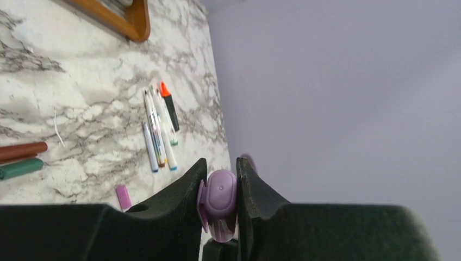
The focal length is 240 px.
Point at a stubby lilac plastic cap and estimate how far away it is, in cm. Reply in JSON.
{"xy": [216, 198], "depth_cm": 9.9}
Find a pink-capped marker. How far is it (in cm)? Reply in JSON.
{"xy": [122, 191], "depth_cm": 31.5}
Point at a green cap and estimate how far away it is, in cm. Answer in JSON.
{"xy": [12, 171], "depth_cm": 19.8}
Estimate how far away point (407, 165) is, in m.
0.668
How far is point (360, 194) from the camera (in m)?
0.705
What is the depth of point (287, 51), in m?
0.759
